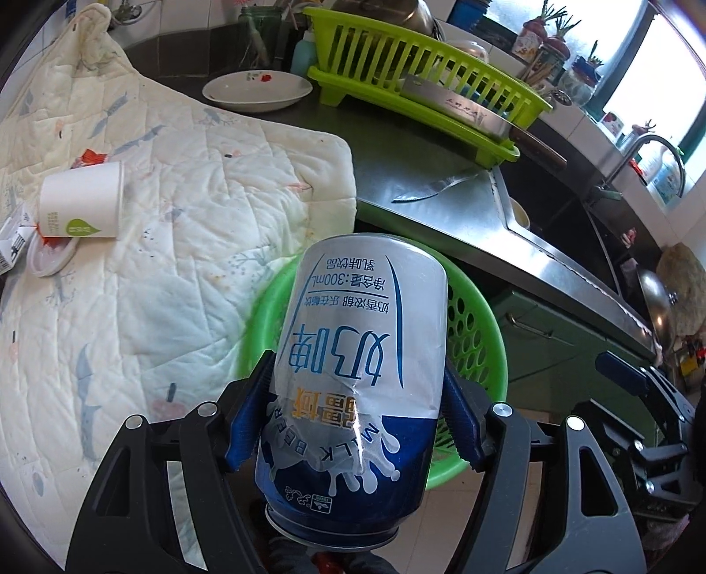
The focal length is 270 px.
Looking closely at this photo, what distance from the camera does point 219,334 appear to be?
0.587 feet

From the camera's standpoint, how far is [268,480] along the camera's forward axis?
0.07m

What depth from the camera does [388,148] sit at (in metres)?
0.36

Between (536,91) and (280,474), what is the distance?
2.606ft

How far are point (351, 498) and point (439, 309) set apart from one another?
0.07 metres

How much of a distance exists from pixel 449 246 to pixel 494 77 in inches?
10.89

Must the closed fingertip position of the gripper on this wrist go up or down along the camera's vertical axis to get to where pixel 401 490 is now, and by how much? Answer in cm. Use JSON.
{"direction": "down", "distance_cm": 3.0}

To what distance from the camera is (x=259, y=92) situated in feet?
1.20

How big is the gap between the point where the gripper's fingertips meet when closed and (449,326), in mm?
249

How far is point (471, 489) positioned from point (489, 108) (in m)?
1.22

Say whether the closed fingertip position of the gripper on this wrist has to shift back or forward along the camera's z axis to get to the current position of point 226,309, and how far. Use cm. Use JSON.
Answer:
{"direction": "forward", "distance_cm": 5.7}

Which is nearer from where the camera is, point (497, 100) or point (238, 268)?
point (238, 268)

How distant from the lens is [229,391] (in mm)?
83

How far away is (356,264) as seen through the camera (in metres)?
0.09

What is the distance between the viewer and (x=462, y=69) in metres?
0.29

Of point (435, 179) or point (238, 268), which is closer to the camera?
point (238, 268)

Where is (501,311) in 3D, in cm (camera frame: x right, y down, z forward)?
(23.6, 4.1, 39.2)

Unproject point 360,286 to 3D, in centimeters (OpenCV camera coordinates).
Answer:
(0.2, 0.0, 8.8)

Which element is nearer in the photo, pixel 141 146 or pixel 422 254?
pixel 422 254

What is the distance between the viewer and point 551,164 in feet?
1.08

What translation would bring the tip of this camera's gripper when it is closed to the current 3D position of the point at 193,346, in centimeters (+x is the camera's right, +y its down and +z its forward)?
(-11.3, 0.8, 3.3)

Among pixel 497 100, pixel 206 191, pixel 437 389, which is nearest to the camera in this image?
pixel 437 389

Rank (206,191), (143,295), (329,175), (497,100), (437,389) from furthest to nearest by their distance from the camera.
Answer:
(497,100) → (329,175) → (206,191) → (143,295) → (437,389)

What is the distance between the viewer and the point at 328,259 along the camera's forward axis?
0.10 metres

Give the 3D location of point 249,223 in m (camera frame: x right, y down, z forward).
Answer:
(-0.093, -0.054, 0.222)

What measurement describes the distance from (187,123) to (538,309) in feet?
1.94

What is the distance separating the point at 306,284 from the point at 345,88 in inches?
15.84
